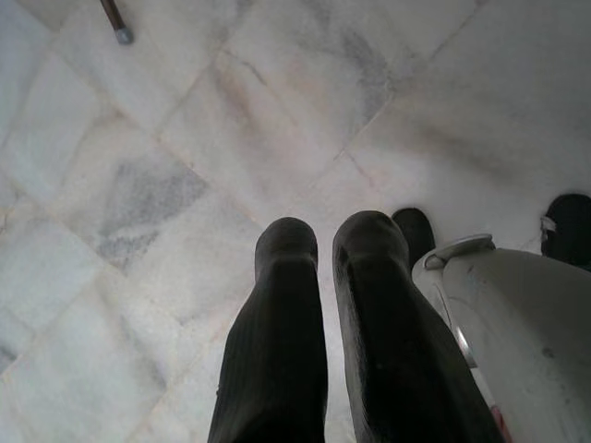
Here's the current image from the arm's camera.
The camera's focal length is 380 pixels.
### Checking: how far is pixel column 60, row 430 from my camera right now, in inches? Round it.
about 30in

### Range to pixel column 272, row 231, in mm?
about 118mm

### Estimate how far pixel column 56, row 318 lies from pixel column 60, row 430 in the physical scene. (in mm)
about 233mm

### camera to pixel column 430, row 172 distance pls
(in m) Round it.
about 0.59m

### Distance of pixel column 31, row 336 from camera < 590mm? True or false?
false

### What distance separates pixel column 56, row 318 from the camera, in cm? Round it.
about 73cm

